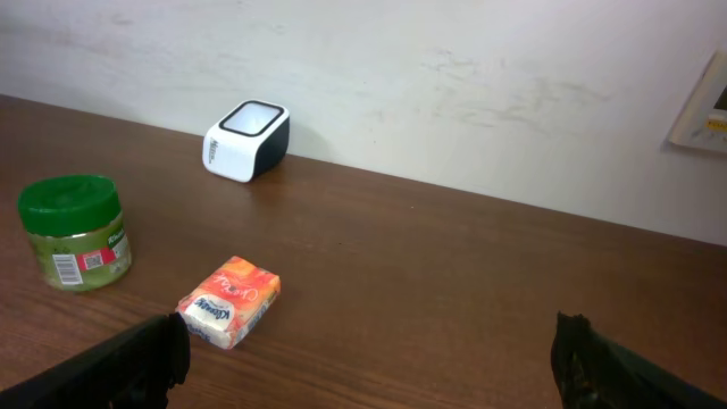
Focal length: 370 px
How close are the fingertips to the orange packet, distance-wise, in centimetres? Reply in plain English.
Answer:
The orange packet is located 23.0 cm from the end effector's fingertips.
